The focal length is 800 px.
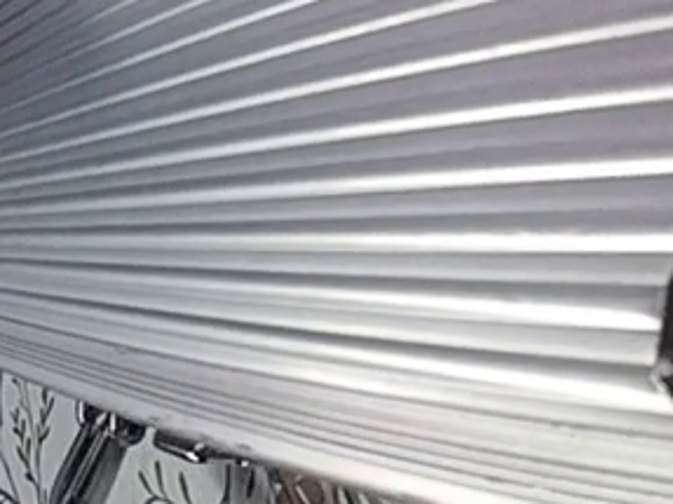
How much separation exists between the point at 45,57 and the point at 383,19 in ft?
0.25

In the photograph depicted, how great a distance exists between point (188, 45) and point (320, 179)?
0.102 feet

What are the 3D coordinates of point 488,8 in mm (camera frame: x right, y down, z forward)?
(12, -19, 62)

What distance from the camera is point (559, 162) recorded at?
56mm

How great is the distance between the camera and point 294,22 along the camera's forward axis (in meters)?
0.08

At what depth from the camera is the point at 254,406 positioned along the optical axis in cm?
7.5

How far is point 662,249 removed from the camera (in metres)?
0.05

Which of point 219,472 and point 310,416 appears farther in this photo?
point 219,472

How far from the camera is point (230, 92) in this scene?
8.5 cm

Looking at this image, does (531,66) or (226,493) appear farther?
(226,493)

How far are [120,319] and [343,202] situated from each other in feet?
0.12

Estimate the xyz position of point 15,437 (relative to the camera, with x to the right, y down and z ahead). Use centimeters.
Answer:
(-10.9, 6.4, 25.4)

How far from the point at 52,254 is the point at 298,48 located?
54 mm

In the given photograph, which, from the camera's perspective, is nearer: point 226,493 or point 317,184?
point 317,184

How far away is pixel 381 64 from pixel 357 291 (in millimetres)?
20

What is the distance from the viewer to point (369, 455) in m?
0.06

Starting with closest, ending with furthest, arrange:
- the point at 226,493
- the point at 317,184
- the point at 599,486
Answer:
the point at 599,486, the point at 317,184, the point at 226,493

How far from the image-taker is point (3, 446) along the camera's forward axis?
0.26 meters

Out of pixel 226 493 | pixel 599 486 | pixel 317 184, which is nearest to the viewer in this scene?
pixel 599 486

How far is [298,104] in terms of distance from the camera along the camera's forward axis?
7.6cm

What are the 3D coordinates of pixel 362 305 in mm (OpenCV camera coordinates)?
(2, 5, 67)

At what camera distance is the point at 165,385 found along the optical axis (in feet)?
0.28
